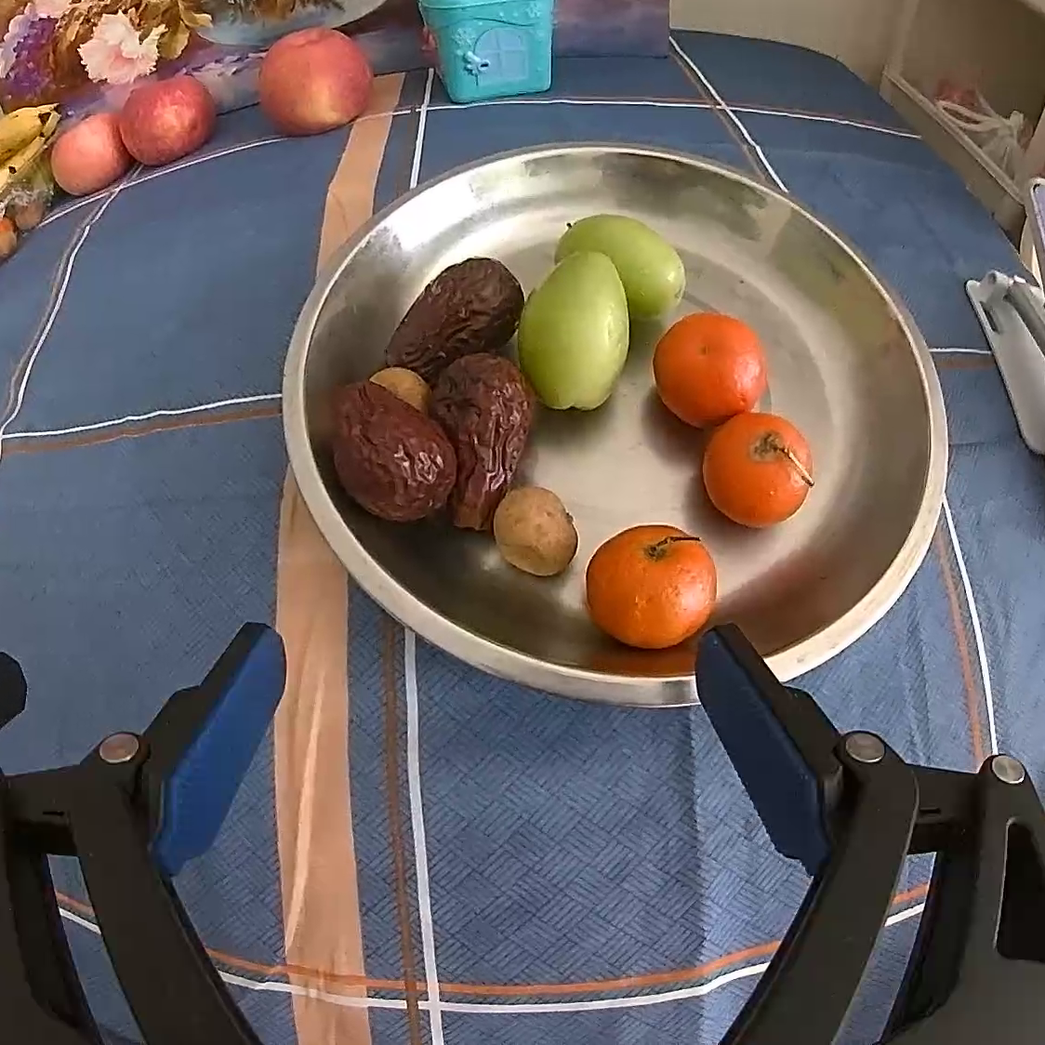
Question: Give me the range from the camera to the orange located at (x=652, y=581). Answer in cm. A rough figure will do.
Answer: roughly 14 centimetres

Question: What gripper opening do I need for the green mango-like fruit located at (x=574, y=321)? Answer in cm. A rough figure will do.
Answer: roughly 4 centimetres

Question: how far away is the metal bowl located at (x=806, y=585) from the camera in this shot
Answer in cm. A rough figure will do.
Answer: roughly 15 centimetres

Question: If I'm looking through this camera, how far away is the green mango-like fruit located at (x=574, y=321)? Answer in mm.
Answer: roughly 171 millimetres

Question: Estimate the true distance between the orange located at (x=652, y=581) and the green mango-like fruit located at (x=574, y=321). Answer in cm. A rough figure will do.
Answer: roughly 8 centimetres

